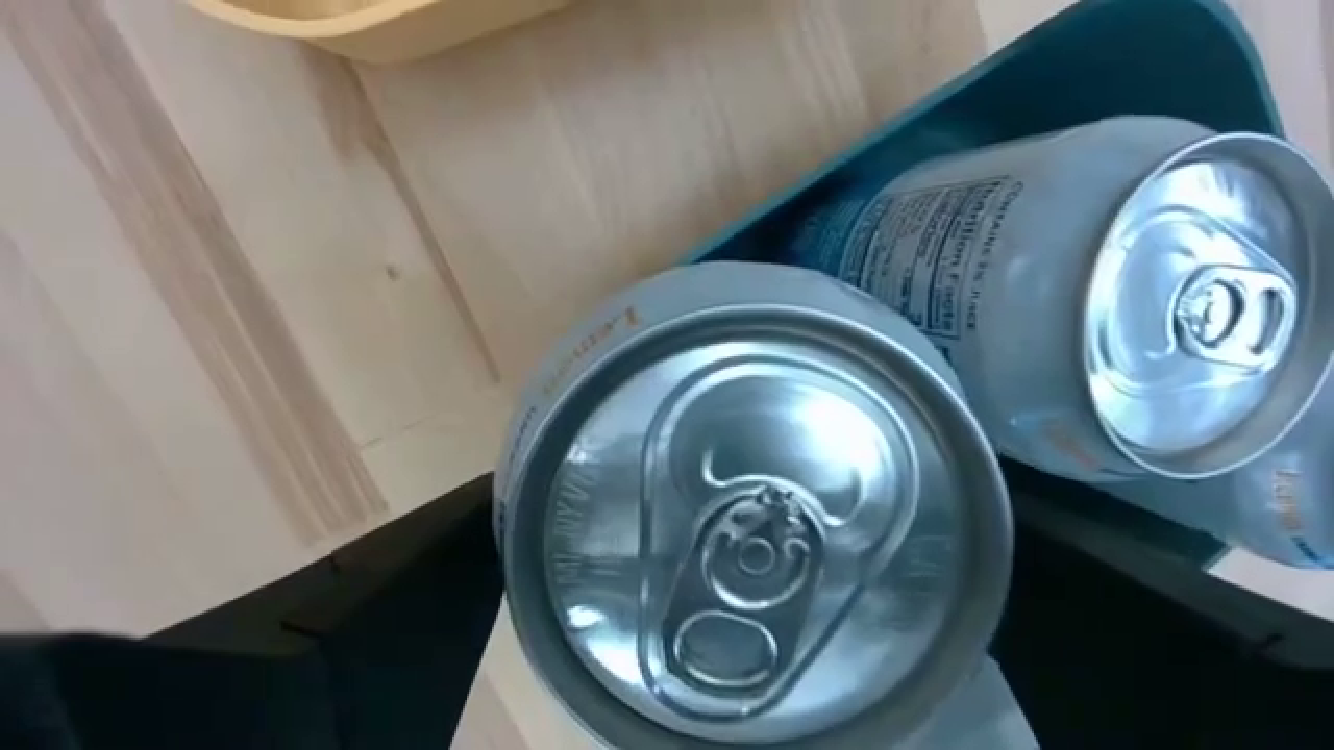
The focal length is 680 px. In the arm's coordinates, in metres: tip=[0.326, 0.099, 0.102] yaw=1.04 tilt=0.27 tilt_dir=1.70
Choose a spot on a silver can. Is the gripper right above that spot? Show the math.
Silver can: at (753, 544)
Going straight down, the gripper lands at: (730, 494)
Offset right in the image ≈ -0.007 m, after correcting for the viewing angle (in raw pixels, the point is right of the landing spot)
Offset up in the image ≈ 0.005 m, after correcting for the viewing angle (in raw pixels, the point is below the landing spot)
Image right, in the arm's axes = (cos(yaw), sin(yaw)) = (cos(1.04), sin(1.04)) = (0.506, 0.862)
Image up, in the arm's axes = (-sin(yaw), cos(yaw)) = (-0.862, 0.506)
Move = offset right · image right + offset up · image up = -0.007 · (0.506, 0.862) + 0.005 · (-0.862, 0.506) = (-0.008, -0.004) m
New position = tip + move = (0.326, 0.099) + (-0.008, -0.004) = (0.318, 0.095) m
Length of the move = √((-0.008)² + (-0.004)²) = 0.009 m
Lined up (within 0.02 m)? 0.009 < 0.02, so yes
